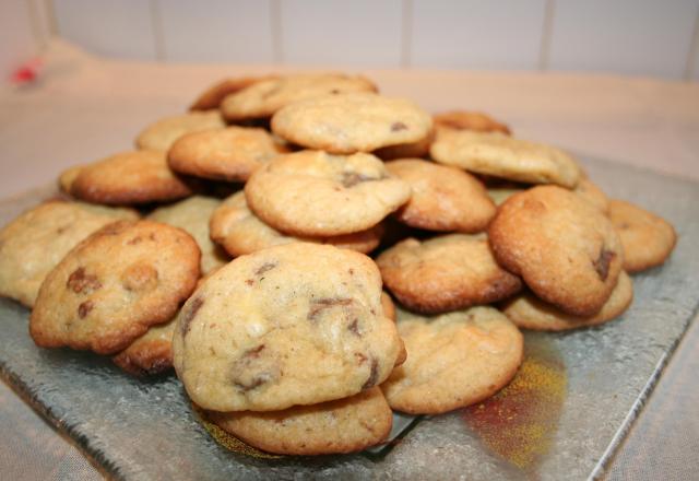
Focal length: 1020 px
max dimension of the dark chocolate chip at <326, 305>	0.014 metres.
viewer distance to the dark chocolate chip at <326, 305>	0.318 metres.
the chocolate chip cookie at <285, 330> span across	0.065 metres.
